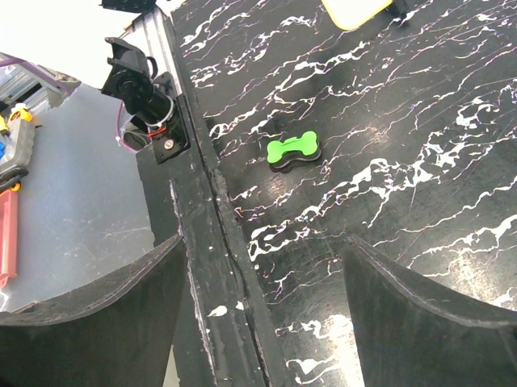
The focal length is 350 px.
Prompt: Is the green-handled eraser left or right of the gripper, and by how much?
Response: right: 0.044m

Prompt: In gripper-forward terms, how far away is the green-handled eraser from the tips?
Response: 0.271m

